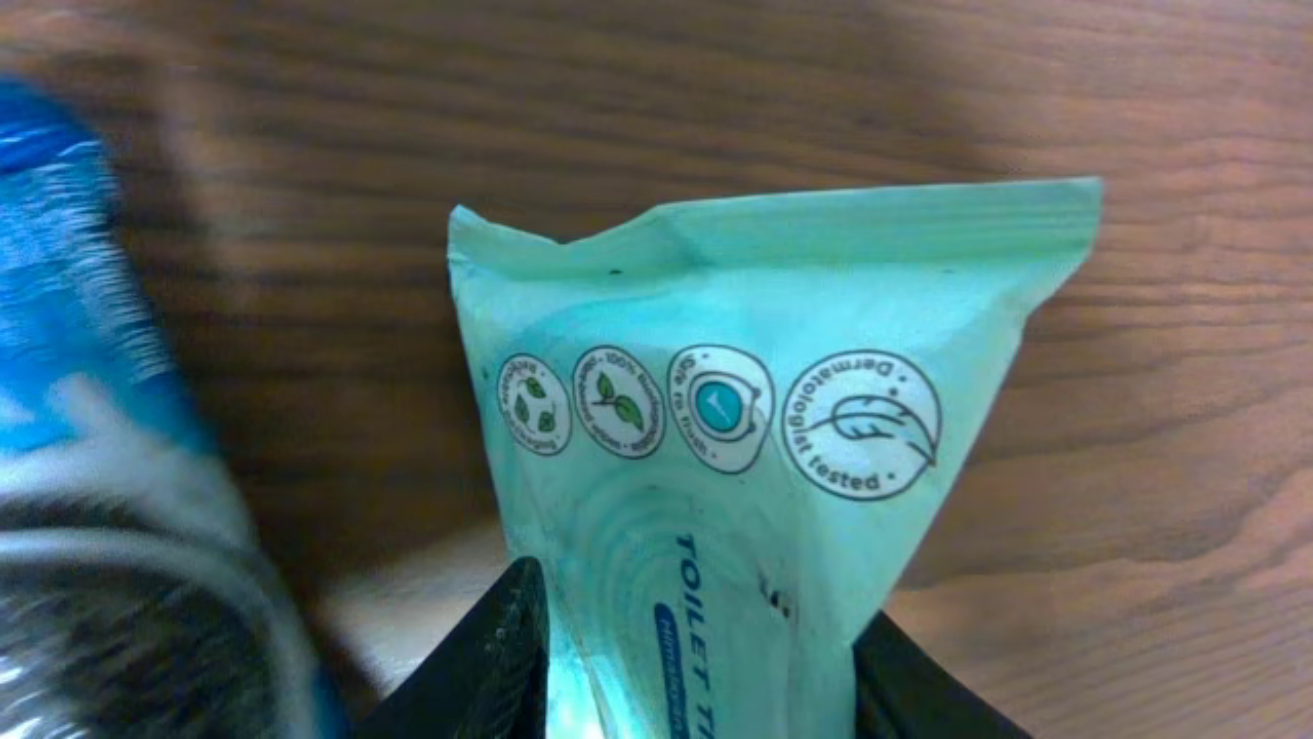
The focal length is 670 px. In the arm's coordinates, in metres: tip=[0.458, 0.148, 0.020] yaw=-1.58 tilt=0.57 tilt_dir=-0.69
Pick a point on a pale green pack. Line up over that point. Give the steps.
Pale green pack: pixel (731, 432)
Where the gripper would land: (649, 611)
Error right in the picture ≈ 0.001 m
Error up in the picture ≈ 0.028 m
Picture right, in the arm's axes = (cos(yaw), sin(yaw)) = (cos(-1.58), sin(-1.58)) = (-0.009, -1.000)
Picture up, in the arm's axes = (-sin(yaw), cos(yaw)) = (1.000, -0.009)
Move = error right · picture right + error up · picture up = 0.001 · (-0.009, -1.000) + 0.028 · (1.000, -0.009) = (0.028, -0.001) m
New position = tip + move = (0.458, 0.148) + (0.028, -0.001) = (0.486, 0.147) m
Length of the move = √(0.028² + (-0.001)²) = 0.028 m
Lined up before the move (within 0.02 m)? 0.028 ≥ 0.02, so no
